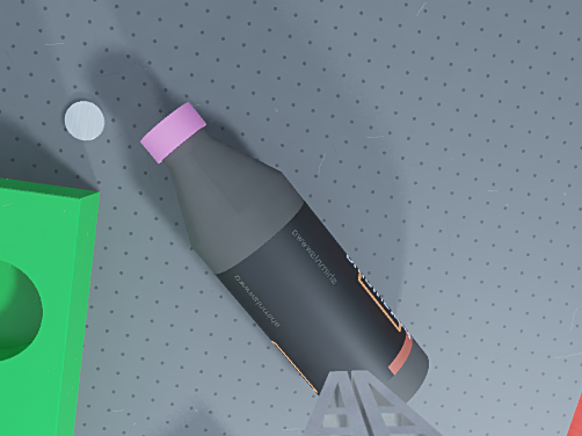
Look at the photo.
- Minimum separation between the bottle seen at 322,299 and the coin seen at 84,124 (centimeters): 3.0
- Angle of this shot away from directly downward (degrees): 10
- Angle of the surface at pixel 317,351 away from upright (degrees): 63
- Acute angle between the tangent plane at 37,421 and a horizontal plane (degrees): 0
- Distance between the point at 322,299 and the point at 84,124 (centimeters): 15.2
